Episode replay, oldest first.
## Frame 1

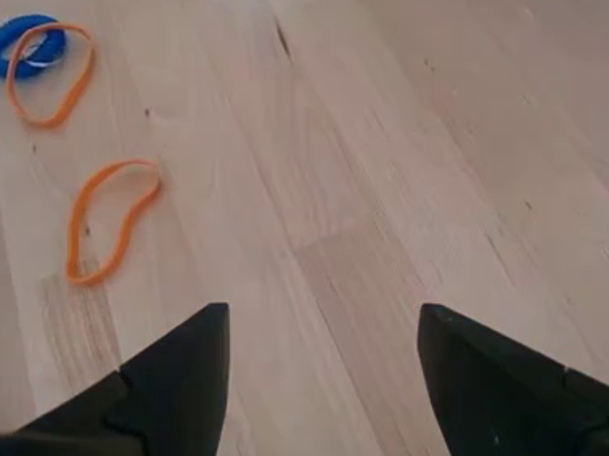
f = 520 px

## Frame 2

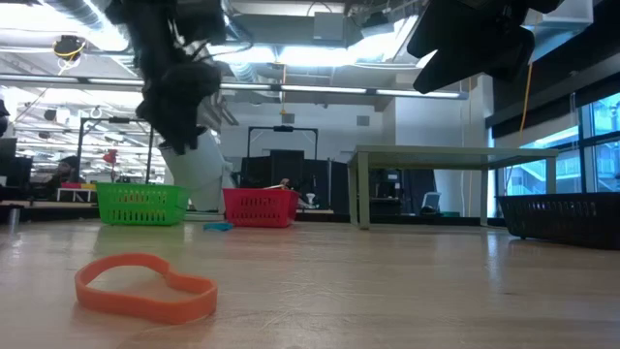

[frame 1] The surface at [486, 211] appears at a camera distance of 244 mm.
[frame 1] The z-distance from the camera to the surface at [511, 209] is 243 mm.
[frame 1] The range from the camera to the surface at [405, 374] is 220 mm.
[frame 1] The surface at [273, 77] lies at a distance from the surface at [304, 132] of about 41 mm.
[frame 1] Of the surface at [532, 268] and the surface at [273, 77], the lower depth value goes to the surface at [532, 268].
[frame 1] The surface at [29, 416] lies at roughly 235 mm from the camera.
